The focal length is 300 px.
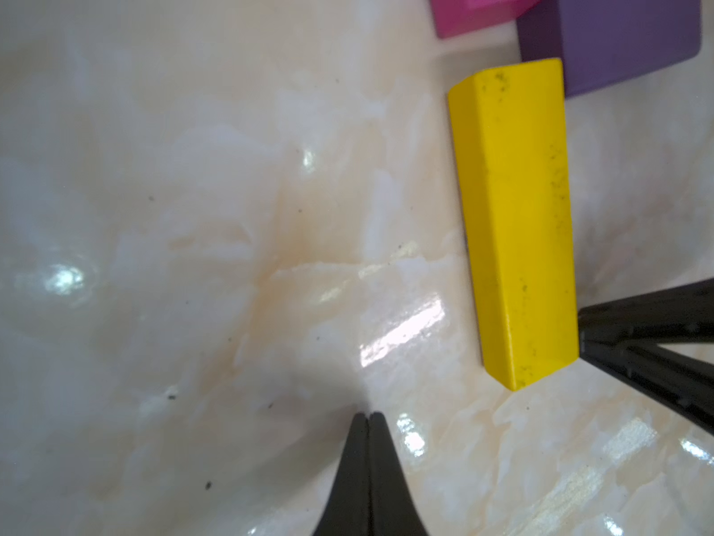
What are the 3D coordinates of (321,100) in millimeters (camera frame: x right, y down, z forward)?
(-9, -42, 80)

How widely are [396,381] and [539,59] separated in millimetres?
105

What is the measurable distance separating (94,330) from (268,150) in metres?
0.059

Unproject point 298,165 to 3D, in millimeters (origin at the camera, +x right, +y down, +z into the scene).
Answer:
(-16, -26, 82)

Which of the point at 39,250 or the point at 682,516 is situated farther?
the point at 682,516

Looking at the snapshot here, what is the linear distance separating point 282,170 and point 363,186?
2.3 centimetres

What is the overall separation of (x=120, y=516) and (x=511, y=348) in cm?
11.9

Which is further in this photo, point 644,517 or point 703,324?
point 644,517

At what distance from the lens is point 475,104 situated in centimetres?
7.8

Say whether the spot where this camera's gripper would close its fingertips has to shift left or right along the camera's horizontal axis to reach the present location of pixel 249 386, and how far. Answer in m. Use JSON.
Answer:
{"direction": "left", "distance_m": 0.035}

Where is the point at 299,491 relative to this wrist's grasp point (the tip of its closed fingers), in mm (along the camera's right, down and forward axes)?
(-23, 18, 2)

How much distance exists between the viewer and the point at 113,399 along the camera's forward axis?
0.262ft

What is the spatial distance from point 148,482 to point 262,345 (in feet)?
0.149

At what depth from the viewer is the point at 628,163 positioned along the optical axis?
11.2 centimetres

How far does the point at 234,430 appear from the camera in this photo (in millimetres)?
89

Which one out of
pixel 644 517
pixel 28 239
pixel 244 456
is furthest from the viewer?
pixel 644 517

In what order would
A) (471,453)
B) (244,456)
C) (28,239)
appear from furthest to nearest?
(471,453) → (244,456) → (28,239)

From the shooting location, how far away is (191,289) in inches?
3.15

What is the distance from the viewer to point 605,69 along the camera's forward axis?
85 millimetres

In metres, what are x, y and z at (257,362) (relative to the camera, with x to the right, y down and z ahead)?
(-0.028, 0.025, 0.088)

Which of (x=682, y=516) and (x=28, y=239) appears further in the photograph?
(x=682, y=516)

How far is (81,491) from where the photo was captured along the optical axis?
8.2 centimetres

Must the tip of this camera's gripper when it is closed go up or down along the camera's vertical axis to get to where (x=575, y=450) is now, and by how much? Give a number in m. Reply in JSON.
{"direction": "down", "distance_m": 0.028}

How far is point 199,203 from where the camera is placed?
3.04 inches

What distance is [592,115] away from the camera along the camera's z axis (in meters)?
0.104

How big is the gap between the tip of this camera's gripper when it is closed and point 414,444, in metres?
0.022

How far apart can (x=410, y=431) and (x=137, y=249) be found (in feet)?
0.321
